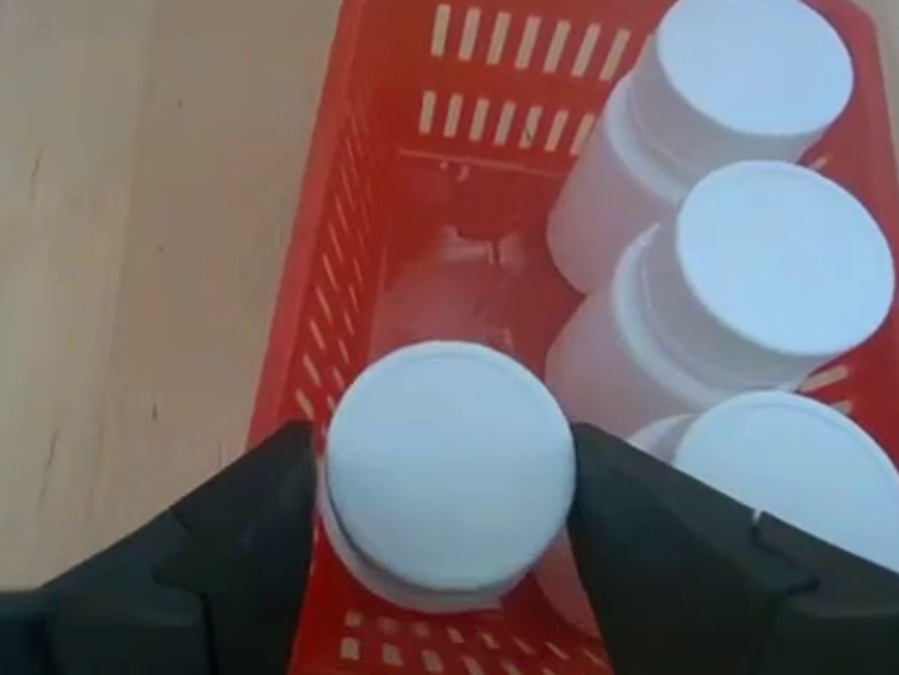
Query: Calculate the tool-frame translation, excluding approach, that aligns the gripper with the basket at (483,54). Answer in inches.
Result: right 0.7 in; up 2.5 in
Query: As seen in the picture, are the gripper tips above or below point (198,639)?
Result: above
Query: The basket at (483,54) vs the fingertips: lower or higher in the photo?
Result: higher
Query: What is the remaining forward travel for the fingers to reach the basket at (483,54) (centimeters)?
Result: 9.0 cm
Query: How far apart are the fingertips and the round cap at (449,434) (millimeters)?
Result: 14 mm
